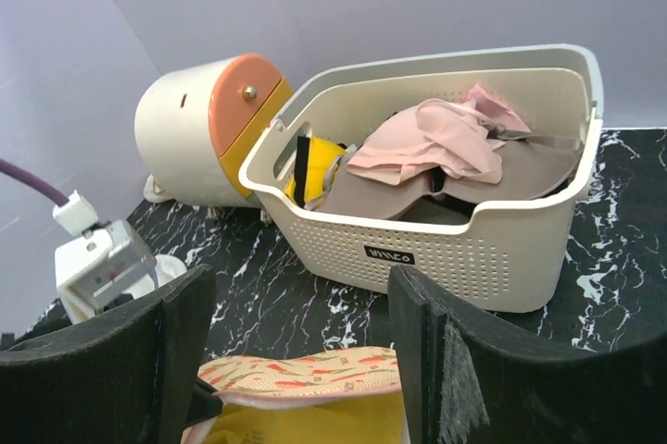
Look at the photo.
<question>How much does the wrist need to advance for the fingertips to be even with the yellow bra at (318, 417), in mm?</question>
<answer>30</answer>
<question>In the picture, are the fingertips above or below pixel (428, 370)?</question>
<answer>above</answer>
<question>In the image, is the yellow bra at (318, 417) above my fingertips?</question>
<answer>no</answer>
